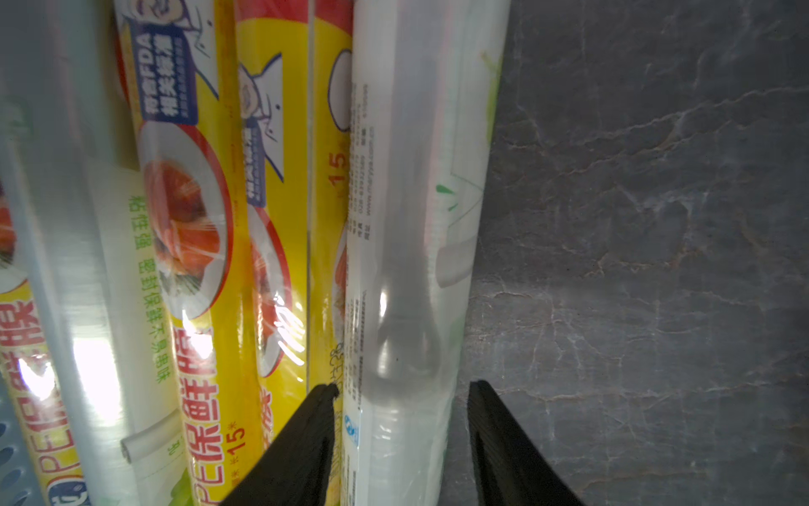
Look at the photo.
Input: From the fingertips, how would one move along the gripper's axes to arrive at the outermost silvery-white roll seen at x=428, y=46?
Output: Right by 0.7 cm, up by 9.9 cm, forward by 2.8 cm
